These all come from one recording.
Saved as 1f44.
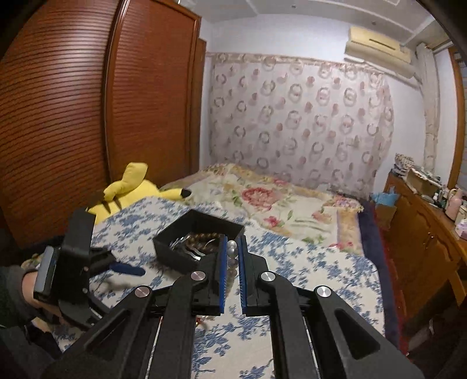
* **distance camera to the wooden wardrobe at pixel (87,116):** 60.8 centimeters
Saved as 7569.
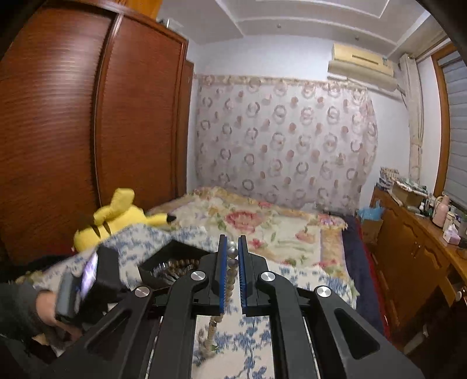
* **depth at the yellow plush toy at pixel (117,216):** 70.0 centimeters
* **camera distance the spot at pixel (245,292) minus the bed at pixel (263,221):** -116.6 centimeters
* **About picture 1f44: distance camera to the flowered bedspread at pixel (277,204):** 114.9 centimeters
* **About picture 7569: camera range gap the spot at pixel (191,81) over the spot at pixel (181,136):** 47.0 centimeters
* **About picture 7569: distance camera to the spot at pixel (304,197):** 206.0 centimeters
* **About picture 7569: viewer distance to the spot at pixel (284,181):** 209.7 centimeters
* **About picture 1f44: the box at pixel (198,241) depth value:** 36.1 centimeters
